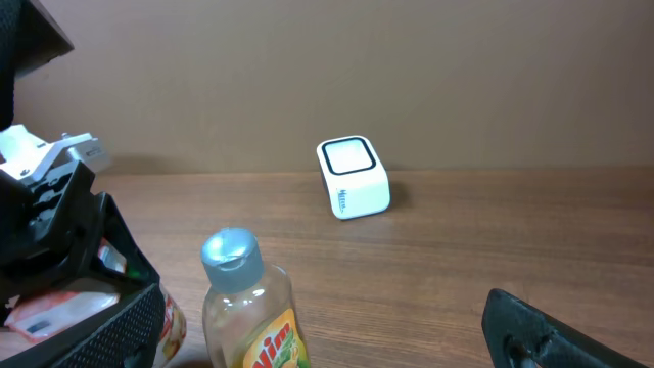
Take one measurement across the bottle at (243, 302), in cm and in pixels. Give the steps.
True size ≈ 5.2 cm
Endpoints: (203, 310), (291, 293)
Apparent size = √((291 - 203)² + (310 - 293)²) = 90 px
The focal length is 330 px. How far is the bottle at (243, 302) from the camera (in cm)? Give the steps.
Depth = focal length · true size / apparent size = 330 · 5.2 / 90 = 19.1 cm
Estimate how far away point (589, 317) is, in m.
0.292
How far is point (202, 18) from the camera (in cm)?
59.7
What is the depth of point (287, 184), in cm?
64.1
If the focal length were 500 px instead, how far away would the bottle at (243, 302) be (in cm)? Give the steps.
Depth = focal length · true size / apparent size = 500 · 5.2 / 90 = 28.9 cm
